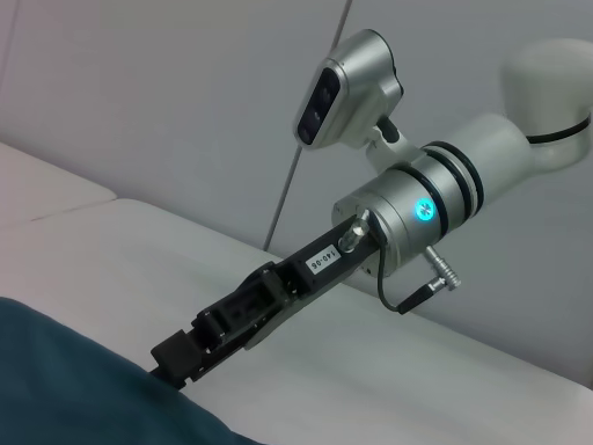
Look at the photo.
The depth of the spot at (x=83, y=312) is 55 cm.
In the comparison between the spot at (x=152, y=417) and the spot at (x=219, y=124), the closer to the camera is the spot at (x=152, y=417).
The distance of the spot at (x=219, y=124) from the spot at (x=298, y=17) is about 15 cm.
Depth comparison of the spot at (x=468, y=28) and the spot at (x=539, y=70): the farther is the spot at (x=468, y=28).
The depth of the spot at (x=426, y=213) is 49 cm.
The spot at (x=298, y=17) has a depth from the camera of 80 cm.
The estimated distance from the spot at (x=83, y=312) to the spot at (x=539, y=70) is 38 cm.
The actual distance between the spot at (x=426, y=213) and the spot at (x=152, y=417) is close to 22 cm.
